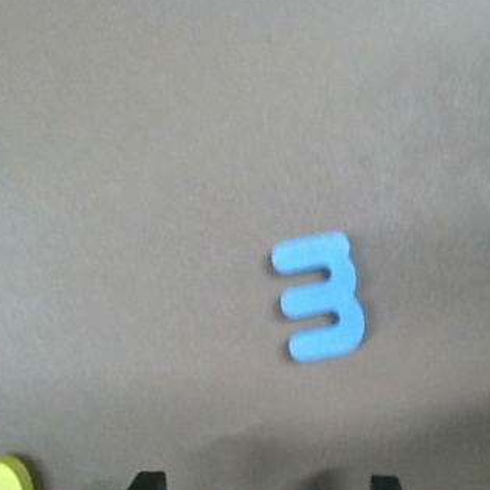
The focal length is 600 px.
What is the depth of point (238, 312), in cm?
18.8
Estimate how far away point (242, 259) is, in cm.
18.8
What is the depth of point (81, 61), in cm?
18.4
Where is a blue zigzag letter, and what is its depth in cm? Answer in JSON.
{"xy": [321, 250], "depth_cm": 18.3}
